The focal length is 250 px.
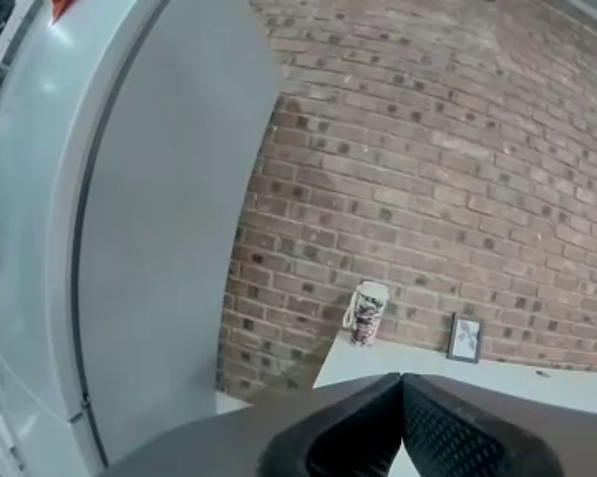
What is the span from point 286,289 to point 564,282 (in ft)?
3.226

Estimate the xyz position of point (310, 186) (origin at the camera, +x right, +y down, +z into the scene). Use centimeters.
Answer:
(3.5, -16.3, 79.3)

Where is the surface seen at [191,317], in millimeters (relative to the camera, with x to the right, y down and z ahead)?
(-282, 194, 651)

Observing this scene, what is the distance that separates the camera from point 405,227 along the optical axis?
0.707 meters

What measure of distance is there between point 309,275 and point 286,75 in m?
0.689

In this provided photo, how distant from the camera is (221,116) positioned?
56.4 centimetres

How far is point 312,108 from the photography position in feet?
2.610

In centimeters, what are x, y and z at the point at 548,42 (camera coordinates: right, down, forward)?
(90.6, -86.5, 52.8)

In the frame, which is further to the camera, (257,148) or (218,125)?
(257,148)

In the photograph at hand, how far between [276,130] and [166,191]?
1.527 ft

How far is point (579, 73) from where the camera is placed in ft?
1.591

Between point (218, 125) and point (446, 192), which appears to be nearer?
point (218, 125)

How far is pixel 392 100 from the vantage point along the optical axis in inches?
28.34

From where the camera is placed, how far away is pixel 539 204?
0.566m

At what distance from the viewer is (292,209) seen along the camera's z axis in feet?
2.655

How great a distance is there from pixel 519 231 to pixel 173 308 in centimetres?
100.5

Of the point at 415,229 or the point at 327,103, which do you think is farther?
the point at 327,103

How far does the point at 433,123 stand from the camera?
2.231 ft

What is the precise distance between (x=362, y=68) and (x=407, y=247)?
0.626 metres

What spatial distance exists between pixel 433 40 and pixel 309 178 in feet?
2.216

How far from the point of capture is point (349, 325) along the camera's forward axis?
26.04 inches
